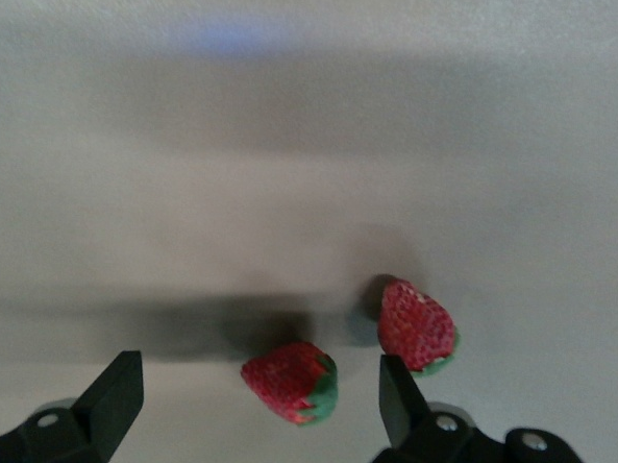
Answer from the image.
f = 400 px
1. What's the lateral misalignment of the strawberry near (294,379) relative to the jaws? Tell me briefly.
0.5 in right or so.
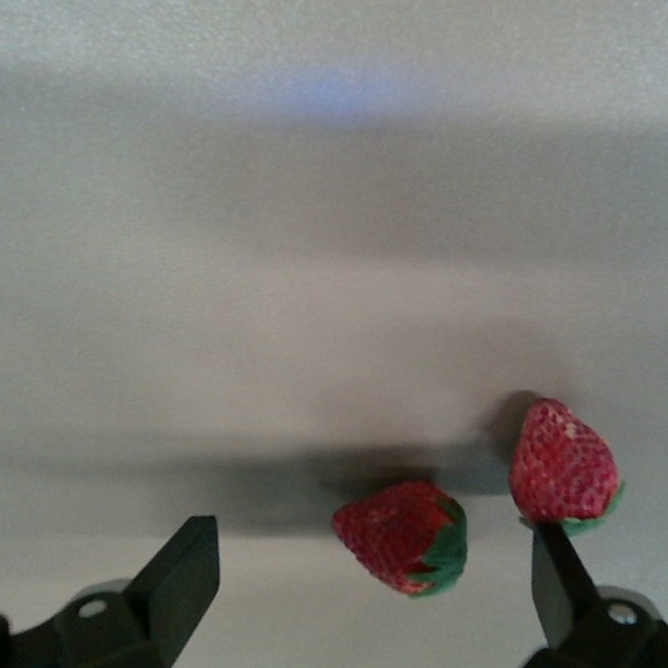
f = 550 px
2. What's the lateral misalignment of the strawberry near (404,531) relative to the jaws? Tell me briefly.
0.3 in right or so.
